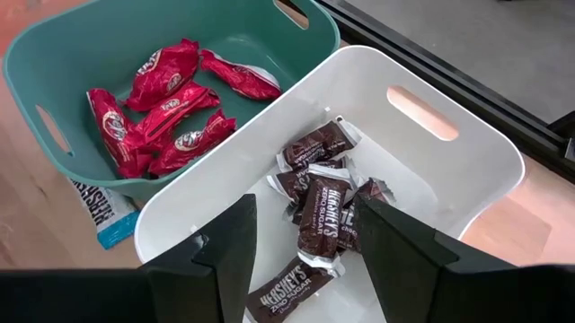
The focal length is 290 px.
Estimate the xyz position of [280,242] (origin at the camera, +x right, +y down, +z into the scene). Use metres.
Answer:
(-0.004, 0.061, 0.218)

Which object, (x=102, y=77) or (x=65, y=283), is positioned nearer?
(x=65, y=283)

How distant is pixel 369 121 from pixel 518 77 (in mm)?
1706

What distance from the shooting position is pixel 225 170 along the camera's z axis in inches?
7.32

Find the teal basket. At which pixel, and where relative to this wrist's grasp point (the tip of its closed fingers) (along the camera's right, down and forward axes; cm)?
(54,54), offset (-18.0, -9.6, 10.3)

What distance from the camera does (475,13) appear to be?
1668 millimetres

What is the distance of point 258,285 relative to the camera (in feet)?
0.67

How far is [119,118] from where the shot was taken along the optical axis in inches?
9.14

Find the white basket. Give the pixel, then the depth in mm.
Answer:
(467, 153), 194 mm

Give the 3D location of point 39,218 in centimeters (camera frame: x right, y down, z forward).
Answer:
(-18.7, 4.4, 22.0)

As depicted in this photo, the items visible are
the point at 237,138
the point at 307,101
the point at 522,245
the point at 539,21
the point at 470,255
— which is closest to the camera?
the point at 470,255

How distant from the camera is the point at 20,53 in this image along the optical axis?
19.3 cm

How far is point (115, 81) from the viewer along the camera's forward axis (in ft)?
0.84

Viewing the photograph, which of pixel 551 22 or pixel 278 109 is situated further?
pixel 551 22

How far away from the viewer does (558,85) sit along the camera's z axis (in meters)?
1.47

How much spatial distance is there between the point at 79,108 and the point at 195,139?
103mm

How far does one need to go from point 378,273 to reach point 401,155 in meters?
0.17

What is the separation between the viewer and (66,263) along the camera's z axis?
208 millimetres

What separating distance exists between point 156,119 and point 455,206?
23.1 cm
